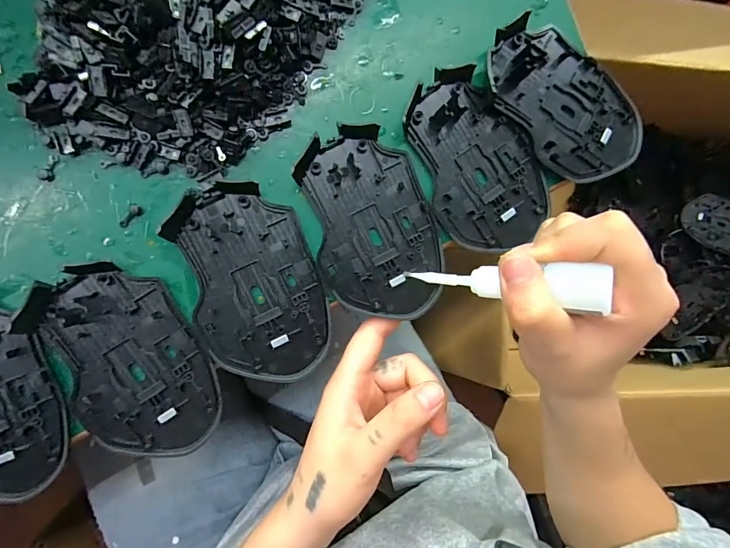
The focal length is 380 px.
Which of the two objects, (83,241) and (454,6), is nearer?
(83,241)

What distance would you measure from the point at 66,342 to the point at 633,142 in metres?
0.361

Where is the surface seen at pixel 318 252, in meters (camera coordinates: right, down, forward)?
(-0.028, -0.013, 0.224)

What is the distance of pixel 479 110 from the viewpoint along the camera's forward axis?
0.234m

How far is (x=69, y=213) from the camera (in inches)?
8.06

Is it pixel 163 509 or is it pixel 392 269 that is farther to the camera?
pixel 163 509

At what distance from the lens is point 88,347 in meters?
0.207

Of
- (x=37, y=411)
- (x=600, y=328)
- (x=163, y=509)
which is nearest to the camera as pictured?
(x=600, y=328)

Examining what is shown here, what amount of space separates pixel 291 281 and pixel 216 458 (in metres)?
0.236

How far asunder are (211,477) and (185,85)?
327 mm

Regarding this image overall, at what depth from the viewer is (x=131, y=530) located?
33.3 cm

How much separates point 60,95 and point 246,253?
11.9 centimetres

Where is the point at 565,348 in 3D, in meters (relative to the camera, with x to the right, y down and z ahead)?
(0.095, 0.035, 0.179)

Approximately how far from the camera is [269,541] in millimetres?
219

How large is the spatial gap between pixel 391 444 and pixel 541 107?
22.0 centimetres

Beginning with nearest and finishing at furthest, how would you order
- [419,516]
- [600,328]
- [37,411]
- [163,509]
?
[600,328], [37,411], [419,516], [163,509]

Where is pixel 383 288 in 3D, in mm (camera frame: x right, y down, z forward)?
(11, 9, 230)

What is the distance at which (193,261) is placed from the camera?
213 millimetres

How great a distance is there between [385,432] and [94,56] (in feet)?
0.797

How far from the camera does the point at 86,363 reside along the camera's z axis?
0.680 feet

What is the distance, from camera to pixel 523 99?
23.4cm

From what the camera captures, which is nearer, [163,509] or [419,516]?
[419,516]

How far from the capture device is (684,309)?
1.702ft
